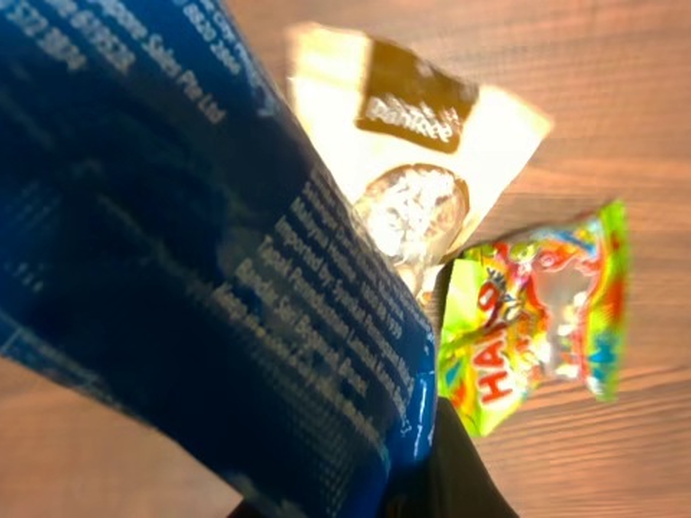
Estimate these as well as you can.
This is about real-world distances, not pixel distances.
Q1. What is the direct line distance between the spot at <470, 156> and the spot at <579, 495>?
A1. 30.6 cm

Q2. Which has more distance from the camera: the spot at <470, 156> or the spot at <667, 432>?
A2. the spot at <667, 432>

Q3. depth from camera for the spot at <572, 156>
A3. 33.6 cm

